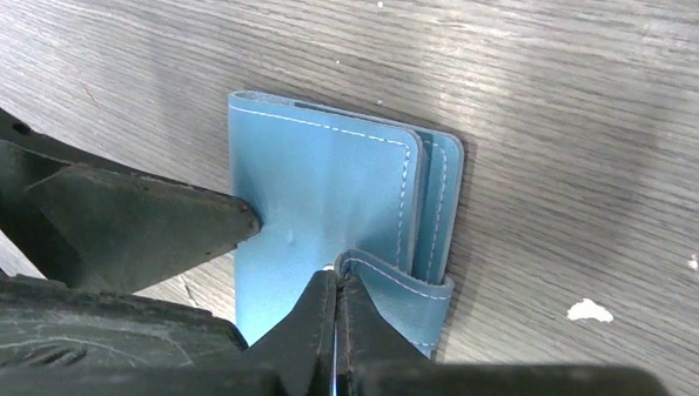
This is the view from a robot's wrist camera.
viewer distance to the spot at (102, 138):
241 mm
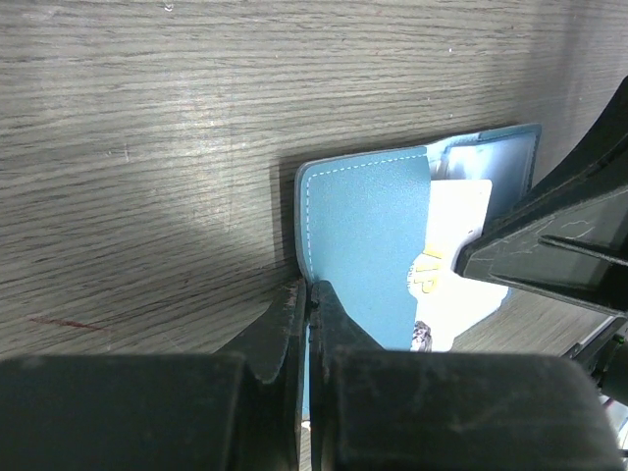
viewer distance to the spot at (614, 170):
172 mm
